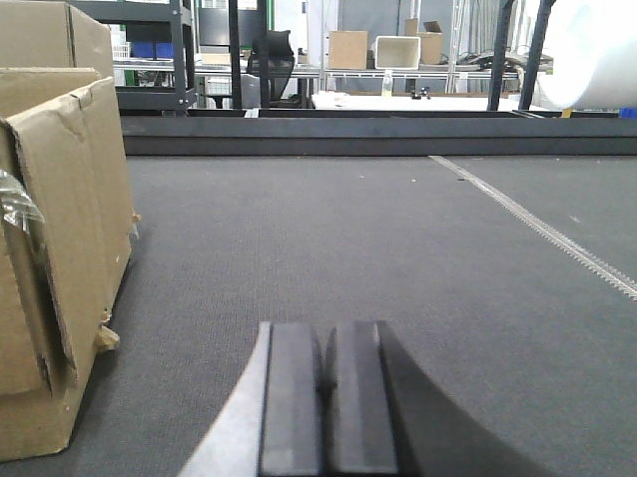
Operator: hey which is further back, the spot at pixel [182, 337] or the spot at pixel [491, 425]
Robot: the spot at pixel [182, 337]
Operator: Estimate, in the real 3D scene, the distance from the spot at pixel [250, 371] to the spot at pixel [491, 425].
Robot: approximately 27.7 centimetres
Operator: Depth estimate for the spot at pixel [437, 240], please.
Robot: approximately 60.0 centimetres
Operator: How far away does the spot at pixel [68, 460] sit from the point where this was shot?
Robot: approximately 28.6 centimetres
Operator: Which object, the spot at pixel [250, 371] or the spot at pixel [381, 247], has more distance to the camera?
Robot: the spot at pixel [381, 247]
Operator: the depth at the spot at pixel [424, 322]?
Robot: approximately 42.9 centimetres
